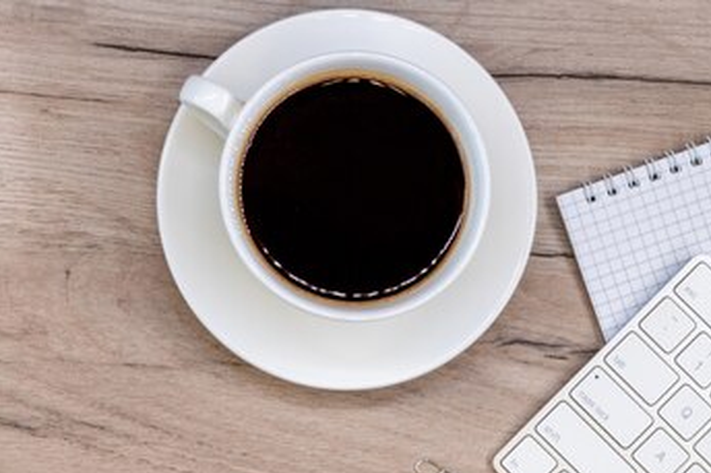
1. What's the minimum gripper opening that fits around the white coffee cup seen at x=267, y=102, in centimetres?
9.2 cm
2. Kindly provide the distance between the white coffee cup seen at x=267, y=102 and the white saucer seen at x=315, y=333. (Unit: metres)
0.089 m
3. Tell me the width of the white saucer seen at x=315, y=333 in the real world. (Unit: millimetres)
139 mm
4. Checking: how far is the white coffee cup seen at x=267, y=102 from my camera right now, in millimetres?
707 mm
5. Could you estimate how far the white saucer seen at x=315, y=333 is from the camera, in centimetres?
74.3 cm
